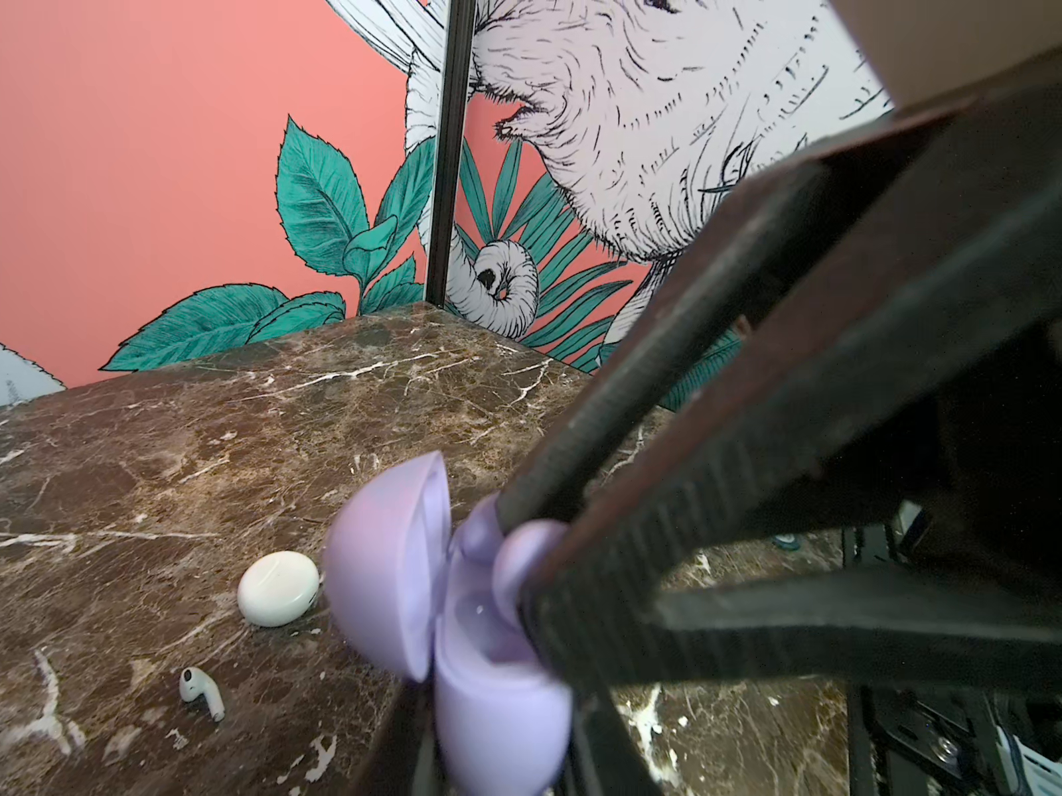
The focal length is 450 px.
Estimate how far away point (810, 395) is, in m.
0.05
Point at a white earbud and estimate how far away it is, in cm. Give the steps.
Pixel: (195, 681)
Opposite edges: (180, 677), (224, 705)
Apparent size = sqrt((224 - 180)**2 + (705 - 677)**2) = 52 px
Actual size ~ 2.9 cm
Distance from the camera = focal length * actual size / apparent size = 450 * 2.9 / 52 = 25.1 cm
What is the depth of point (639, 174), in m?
0.66
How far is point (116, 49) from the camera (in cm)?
44.2
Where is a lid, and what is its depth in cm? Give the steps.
Pixel: (389, 529)
Opposite edges: (324, 555), (445, 568)
Apparent size = sqrt((445 - 324)**2 + (568 - 555)**2) = 122 px
Actual size ~ 1.9 cm
Distance from the camera = focal length * actual size / apparent size = 450 * 1.9 / 122 = 7.0 cm
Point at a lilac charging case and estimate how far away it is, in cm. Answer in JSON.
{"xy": [421, 590], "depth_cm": 6.9}
